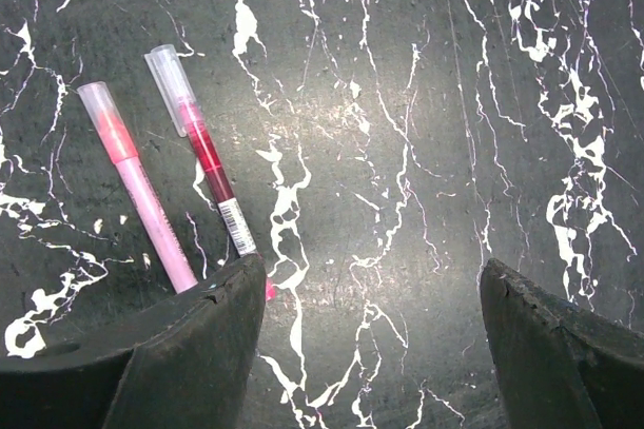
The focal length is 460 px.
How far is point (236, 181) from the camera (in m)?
0.25
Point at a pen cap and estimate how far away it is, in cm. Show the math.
Pixel: (93, 92)
Edges: (89, 83), (125, 158)
Size in the image = sqrt((125 - 89)^2 + (158 - 83)^2) = 83 px
Real size: about 4.0 cm
Distance from the camera = focal length * real size / size in the image = 460 * 4.0 / 83 = 22.2 cm
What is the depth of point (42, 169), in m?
0.22
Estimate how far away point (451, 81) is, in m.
0.29
